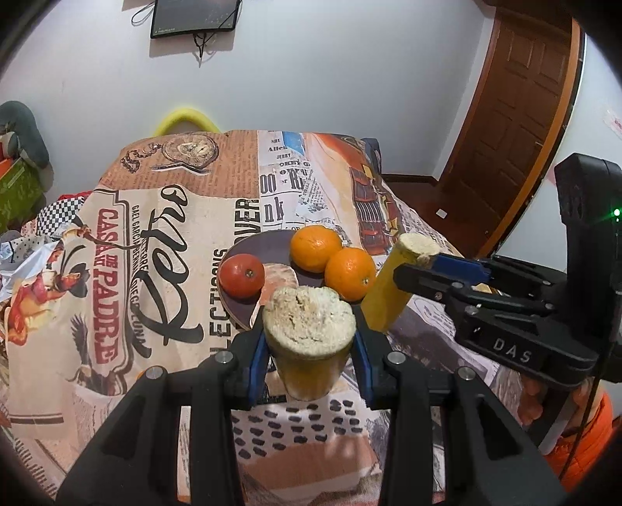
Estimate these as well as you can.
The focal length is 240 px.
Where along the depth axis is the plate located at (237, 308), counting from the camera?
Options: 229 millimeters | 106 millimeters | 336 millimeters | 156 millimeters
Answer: 229 millimeters
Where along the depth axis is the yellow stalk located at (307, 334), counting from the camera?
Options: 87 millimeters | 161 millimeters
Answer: 87 millimeters
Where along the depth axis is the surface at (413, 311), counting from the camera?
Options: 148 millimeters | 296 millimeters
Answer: 296 millimeters
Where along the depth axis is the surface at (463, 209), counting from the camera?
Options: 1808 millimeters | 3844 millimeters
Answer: 1808 millimeters
